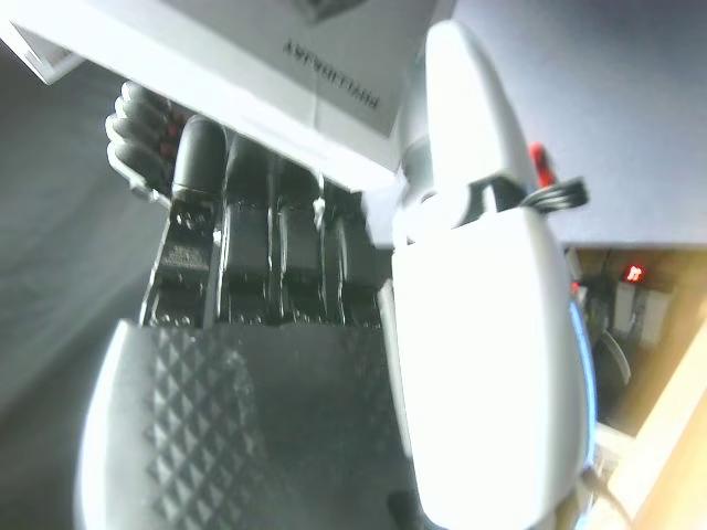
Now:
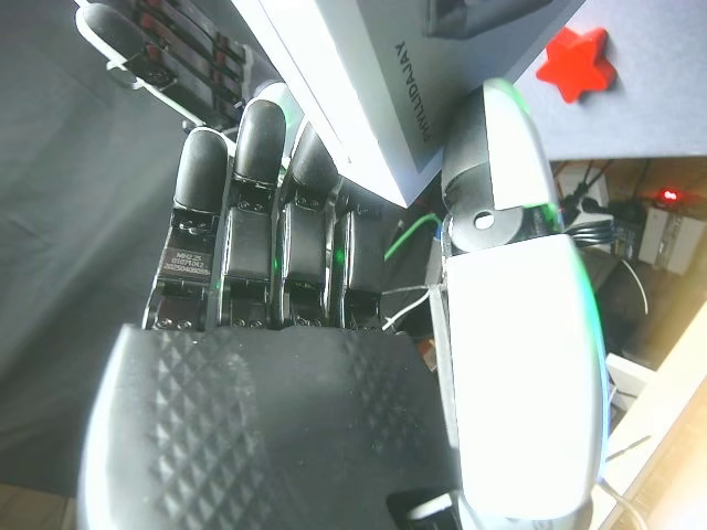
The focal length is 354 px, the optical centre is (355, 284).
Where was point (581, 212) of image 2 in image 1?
hidden
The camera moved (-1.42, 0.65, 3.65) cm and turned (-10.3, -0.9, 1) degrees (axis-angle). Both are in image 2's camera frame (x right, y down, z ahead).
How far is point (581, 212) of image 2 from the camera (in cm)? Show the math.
In image 1: hidden, so can't triangulate
Depth ≈ 78.9 cm
